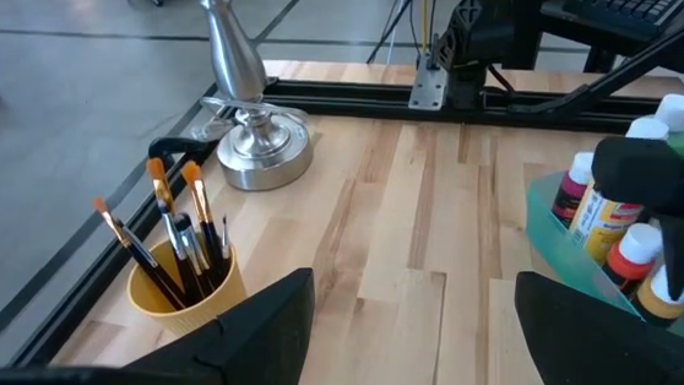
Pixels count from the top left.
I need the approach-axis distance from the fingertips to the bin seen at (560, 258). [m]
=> 0.260 m
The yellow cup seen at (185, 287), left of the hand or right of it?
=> left
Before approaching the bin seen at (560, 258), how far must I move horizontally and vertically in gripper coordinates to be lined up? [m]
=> 0.169 m right and 0.117 m down
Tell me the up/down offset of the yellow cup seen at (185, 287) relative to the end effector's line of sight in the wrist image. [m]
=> 0.117 m down
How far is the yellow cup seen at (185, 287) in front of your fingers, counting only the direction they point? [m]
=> 0.200 m
